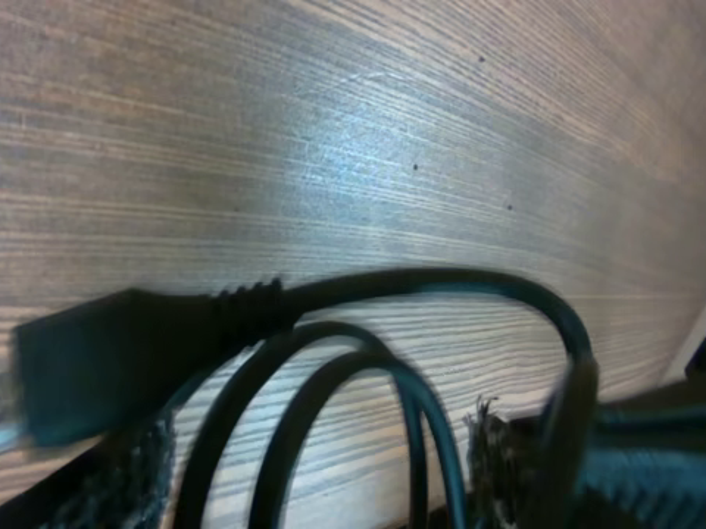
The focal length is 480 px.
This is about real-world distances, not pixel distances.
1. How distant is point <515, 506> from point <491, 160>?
22.7 cm
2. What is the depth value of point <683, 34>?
36.1 cm
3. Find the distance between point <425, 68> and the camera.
22.1 cm
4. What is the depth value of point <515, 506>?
8.4 cm
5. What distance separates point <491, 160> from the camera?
27.9 cm
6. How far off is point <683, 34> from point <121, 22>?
39.5 cm
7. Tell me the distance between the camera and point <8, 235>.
14.3 cm
